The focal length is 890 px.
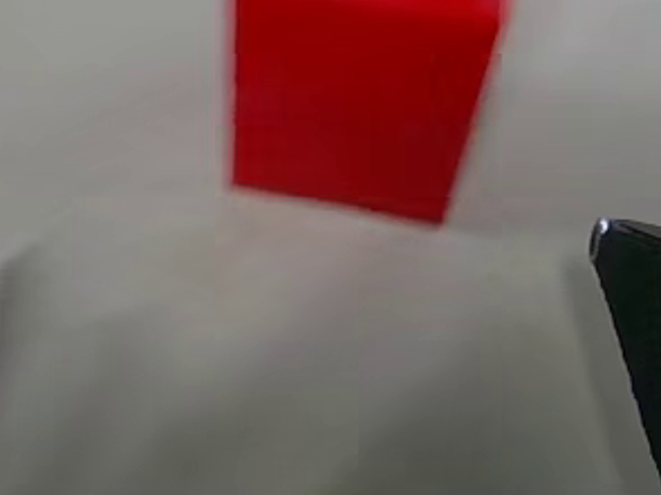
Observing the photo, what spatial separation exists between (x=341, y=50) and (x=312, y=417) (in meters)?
0.042

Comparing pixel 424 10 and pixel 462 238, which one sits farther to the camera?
pixel 462 238

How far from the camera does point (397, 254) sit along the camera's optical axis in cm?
11.8

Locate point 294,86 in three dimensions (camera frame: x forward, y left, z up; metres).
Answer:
(0.105, 0.004, 0.019)

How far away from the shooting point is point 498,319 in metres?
0.113

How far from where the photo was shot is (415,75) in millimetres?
101

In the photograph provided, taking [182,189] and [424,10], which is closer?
[424,10]

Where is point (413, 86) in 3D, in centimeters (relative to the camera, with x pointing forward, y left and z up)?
(10.2, -0.9, 1.8)

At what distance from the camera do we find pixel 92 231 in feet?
0.379

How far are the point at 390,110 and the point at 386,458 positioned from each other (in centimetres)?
3.9

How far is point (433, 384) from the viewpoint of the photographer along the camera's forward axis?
10.7 centimetres

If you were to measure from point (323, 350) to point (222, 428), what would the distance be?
0.016m

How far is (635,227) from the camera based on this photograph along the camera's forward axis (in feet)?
0.322

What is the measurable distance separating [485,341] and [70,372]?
0.162 feet

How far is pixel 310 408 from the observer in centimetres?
10.4

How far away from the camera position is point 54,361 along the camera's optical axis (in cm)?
10.4

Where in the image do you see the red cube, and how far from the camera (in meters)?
(370, 27), 0.097 meters
